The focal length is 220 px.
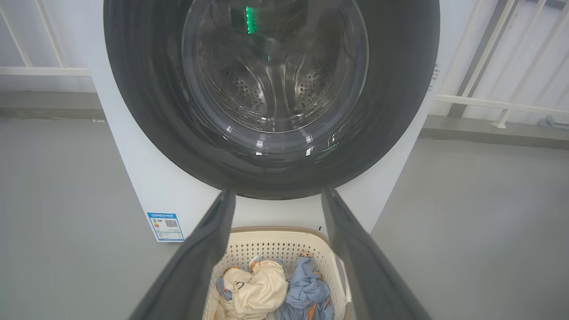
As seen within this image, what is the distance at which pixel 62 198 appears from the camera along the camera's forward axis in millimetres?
645

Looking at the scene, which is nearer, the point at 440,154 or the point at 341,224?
the point at 341,224

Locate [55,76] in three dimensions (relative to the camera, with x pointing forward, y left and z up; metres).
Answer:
(1.025, 1.127, 0.398)

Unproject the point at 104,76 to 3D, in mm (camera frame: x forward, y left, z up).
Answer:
(323, 272, 123)

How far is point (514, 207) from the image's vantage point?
2.586 feet

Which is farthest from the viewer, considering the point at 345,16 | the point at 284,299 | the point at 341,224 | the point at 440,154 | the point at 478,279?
the point at 440,154

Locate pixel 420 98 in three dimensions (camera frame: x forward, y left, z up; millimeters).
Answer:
(334, -210, 89)

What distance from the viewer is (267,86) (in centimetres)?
39.5

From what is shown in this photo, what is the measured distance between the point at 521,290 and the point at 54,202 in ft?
4.314

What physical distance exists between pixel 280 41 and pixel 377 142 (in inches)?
9.12

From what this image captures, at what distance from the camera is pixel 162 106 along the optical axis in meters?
0.338

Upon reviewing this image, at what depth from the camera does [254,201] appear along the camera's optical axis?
1.589 ft

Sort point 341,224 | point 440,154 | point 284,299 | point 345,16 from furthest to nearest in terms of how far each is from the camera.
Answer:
point 440,154, point 284,299, point 345,16, point 341,224

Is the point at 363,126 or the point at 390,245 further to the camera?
the point at 390,245

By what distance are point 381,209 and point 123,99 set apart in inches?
21.97

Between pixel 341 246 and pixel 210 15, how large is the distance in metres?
0.347

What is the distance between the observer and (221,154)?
0.392 metres

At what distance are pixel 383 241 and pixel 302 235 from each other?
0.950 feet

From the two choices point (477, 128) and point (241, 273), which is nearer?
point (241, 273)

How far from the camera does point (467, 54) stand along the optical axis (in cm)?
110.6

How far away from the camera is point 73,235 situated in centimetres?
54.8

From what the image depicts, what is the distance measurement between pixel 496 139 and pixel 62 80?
2.366 metres

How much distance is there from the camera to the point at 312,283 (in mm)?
409
